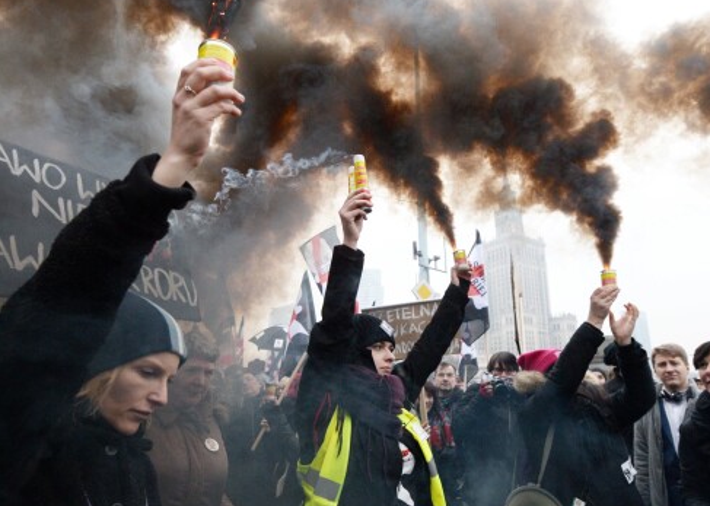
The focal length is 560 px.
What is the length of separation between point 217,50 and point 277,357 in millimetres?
8316

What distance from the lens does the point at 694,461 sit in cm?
332

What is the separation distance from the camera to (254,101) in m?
7.06

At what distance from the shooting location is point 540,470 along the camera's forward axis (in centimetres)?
301

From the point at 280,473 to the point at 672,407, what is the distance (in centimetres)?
341

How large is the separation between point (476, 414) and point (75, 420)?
4196 millimetres

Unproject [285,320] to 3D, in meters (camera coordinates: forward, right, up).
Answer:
(12.13, -1.52, -1.47)

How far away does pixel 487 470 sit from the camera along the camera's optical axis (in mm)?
5155

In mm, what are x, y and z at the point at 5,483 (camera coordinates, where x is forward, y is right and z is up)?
(1110, -702, -464)

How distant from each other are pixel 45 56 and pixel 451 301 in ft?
11.2

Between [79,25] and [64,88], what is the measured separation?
19.4 inches

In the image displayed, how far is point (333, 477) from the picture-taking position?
2377 mm

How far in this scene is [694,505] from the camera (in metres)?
3.23

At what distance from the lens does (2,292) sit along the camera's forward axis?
2608 millimetres

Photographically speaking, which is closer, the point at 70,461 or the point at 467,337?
the point at 70,461

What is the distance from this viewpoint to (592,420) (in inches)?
120

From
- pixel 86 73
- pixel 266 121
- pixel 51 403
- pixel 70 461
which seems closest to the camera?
pixel 51 403

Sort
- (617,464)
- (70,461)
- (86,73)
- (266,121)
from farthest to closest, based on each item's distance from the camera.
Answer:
(266,121)
(86,73)
(617,464)
(70,461)

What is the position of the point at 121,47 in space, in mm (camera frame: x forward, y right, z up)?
(4857, -1978, 1736)

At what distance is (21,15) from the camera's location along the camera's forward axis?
4037 mm

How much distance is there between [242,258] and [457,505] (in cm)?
564

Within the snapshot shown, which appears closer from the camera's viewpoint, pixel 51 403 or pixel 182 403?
pixel 51 403
